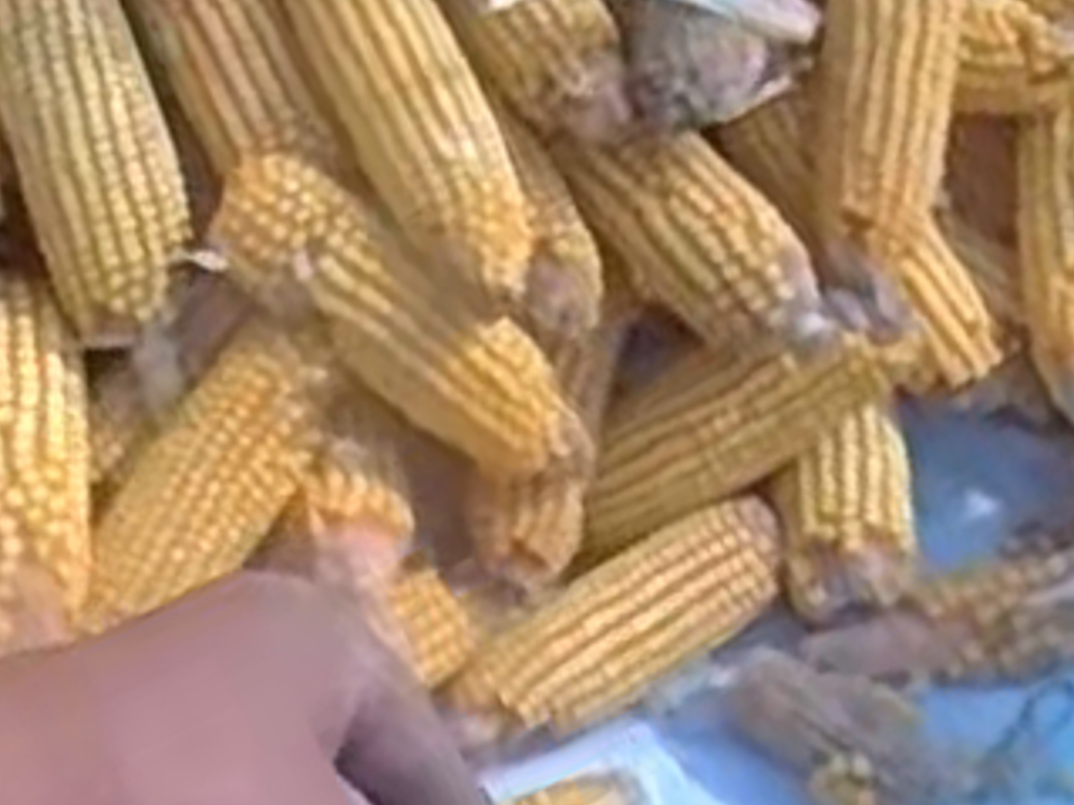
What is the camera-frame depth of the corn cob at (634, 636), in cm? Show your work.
Opposite edges: (465, 734), (778, 524)
True size across the view ≈ 13.7 cm
Apparent size = √((778 - 465)² + (734 - 524)²) = 377 px
Focal length ≈ 2320 px
Depth = focal length × true size / apparent size = 2320 × 13.7 / 377 = 84.3 cm
